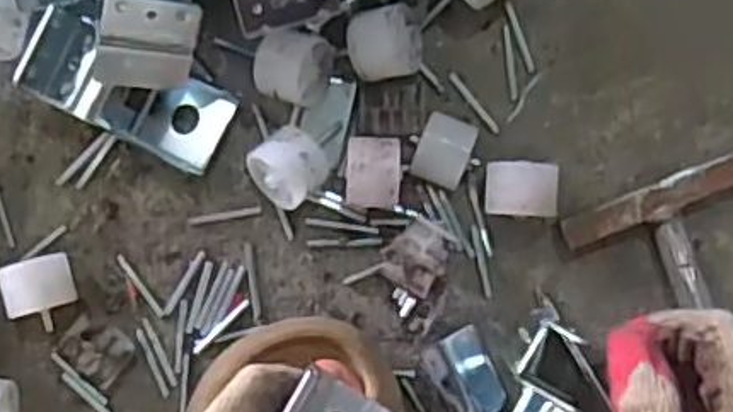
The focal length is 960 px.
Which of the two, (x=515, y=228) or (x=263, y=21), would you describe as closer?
(x=263, y=21)

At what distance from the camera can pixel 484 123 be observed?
49.0 cm

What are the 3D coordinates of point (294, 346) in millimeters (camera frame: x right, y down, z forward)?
(-35, 68, 466)

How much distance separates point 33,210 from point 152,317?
0.276ft

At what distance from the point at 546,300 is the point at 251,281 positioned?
0.492 ft

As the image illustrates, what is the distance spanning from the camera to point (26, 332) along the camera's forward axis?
1.629 ft

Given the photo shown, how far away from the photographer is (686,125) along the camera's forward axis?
488mm

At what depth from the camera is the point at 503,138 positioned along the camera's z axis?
1.609 feet

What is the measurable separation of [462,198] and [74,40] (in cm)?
20.7

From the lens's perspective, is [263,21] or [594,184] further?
[594,184]

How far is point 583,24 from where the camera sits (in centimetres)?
48.7

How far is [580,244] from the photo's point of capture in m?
0.476

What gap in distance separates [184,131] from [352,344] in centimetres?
13.8

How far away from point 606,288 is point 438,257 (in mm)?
90

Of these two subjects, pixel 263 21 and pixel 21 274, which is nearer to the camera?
pixel 263 21

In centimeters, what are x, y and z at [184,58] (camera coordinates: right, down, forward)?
(-8.6, -7.0, 45.7)

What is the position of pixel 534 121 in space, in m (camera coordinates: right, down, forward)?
(0.085, -0.043, 0.489)

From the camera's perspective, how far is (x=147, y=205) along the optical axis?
19.54 inches

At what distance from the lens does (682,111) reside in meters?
0.488

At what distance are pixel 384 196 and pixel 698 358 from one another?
6.17 inches

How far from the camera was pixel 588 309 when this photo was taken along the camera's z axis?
491mm
